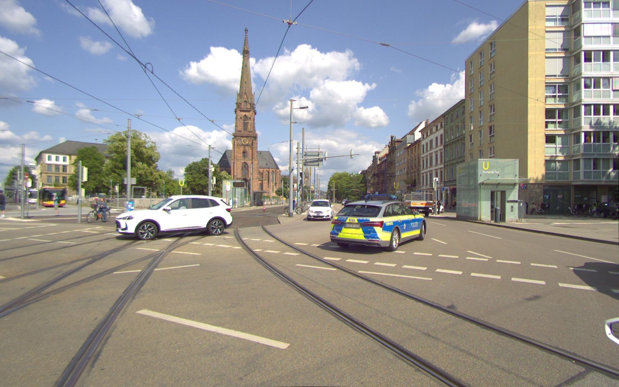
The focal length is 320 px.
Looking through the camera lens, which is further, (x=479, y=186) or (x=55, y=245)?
(x=479, y=186)

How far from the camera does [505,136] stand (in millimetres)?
38553

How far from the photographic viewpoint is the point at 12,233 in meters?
12.9

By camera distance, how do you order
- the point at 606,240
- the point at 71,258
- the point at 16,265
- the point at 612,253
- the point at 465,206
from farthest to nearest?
1. the point at 465,206
2. the point at 606,240
3. the point at 612,253
4. the point at 71,258
5. the point at 16,265

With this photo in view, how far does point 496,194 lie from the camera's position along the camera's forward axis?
22787mm

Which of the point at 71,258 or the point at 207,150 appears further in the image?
the point at 207,150

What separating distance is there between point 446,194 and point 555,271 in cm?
5445

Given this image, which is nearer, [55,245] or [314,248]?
[314,248]

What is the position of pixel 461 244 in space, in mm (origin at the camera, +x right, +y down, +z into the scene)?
(4699, 1455, 9961)

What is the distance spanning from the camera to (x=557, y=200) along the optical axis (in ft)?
113

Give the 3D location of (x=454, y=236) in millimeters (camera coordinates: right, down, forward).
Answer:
(5309, 1477, 11860)

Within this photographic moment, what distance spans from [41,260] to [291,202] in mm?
23994

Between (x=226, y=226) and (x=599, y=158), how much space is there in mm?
39452

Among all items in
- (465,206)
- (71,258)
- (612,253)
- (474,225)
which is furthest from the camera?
(465,206)

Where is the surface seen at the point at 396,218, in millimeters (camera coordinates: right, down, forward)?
(2498, 648, 9425)

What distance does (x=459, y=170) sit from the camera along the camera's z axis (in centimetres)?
2480

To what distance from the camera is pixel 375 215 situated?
8.58 meters

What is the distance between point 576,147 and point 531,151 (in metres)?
4.01

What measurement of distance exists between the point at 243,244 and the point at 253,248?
3.86ft

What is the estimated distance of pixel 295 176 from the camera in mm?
32158

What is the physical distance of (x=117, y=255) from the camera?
8.24 m

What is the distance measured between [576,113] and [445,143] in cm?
2456

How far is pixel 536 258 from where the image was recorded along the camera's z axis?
25.7 feet
